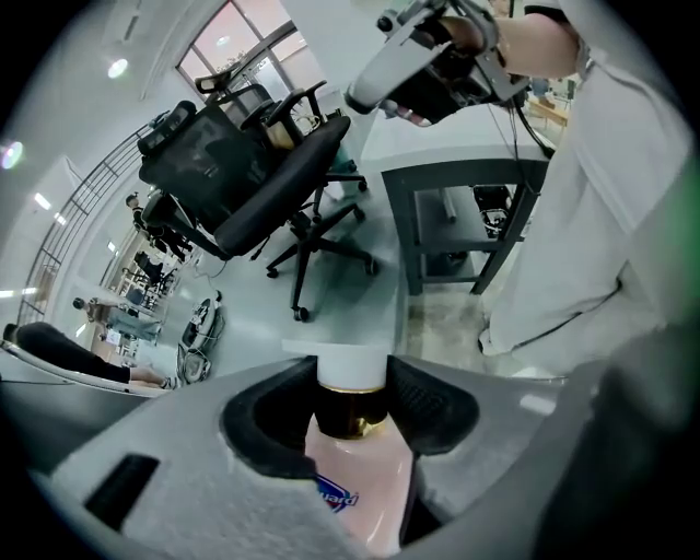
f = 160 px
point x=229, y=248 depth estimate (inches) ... 13.6
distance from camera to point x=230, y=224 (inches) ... 16.4
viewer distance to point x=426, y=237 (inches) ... 21.8
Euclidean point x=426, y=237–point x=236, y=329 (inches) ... 46.6
